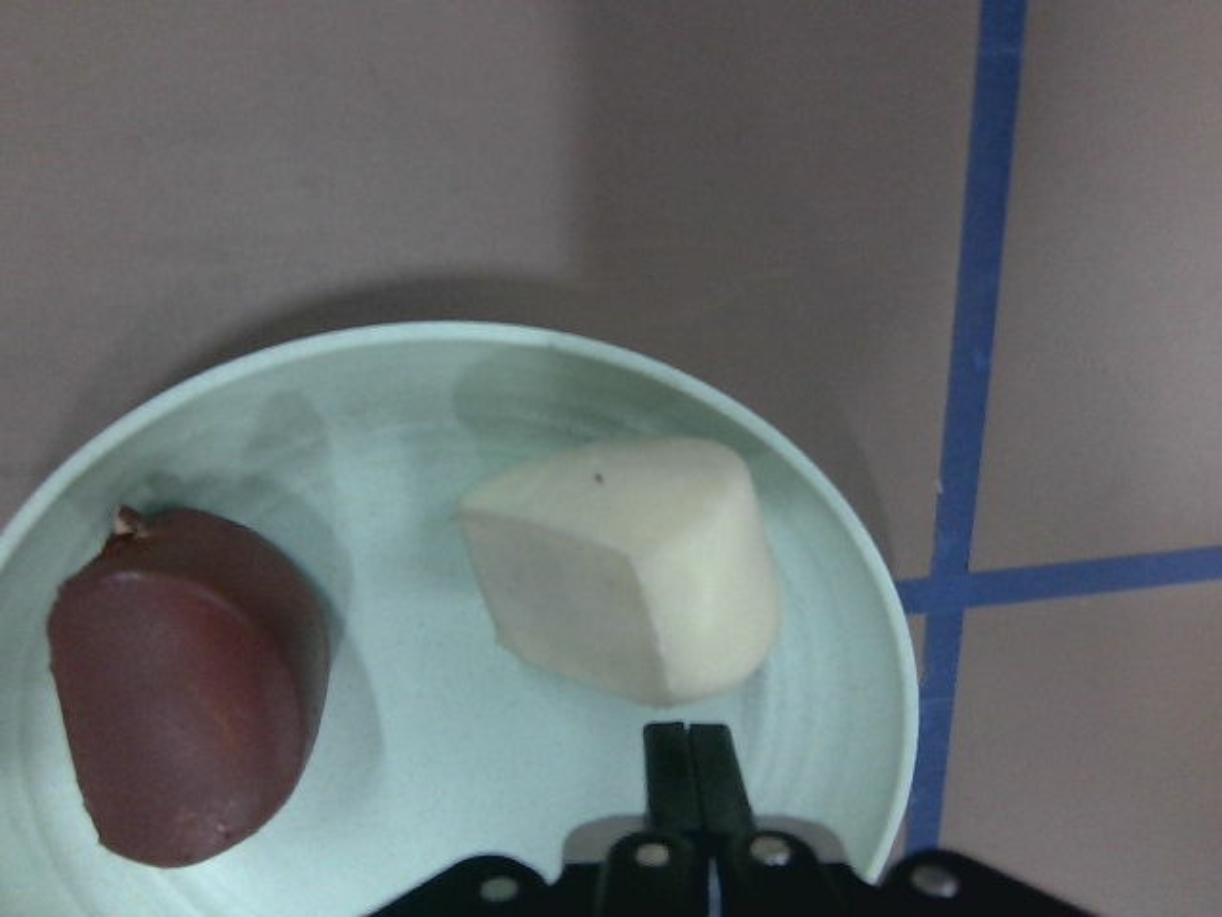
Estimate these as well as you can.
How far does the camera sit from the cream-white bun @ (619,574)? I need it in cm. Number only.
15.6
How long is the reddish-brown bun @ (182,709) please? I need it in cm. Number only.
6.5
